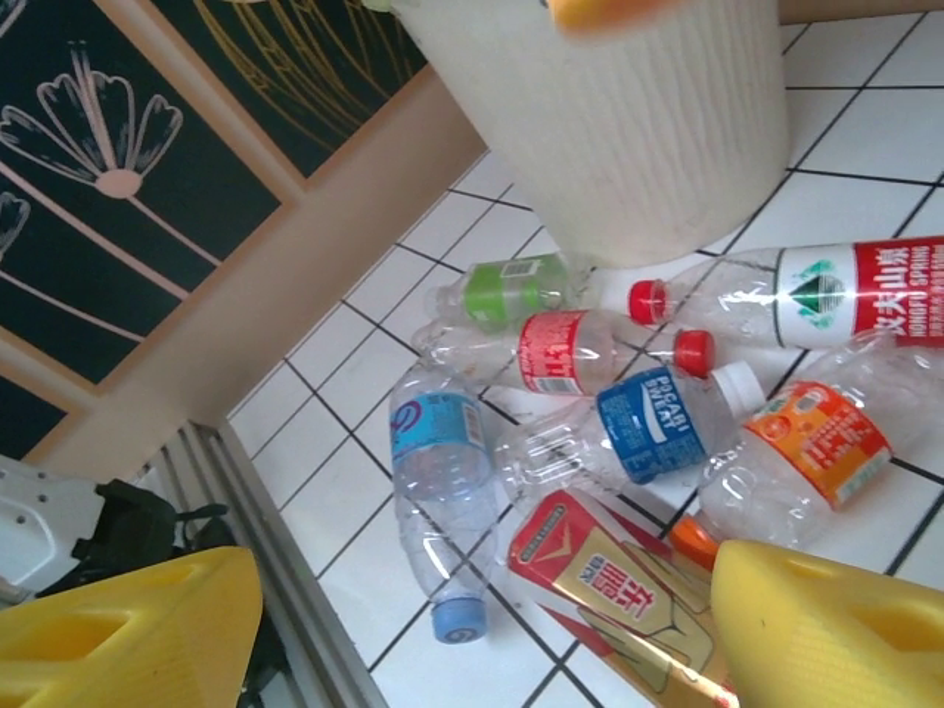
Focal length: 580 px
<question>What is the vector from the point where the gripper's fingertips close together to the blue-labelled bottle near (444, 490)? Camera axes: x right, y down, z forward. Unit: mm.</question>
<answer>(-19, 49, 281)</answer>
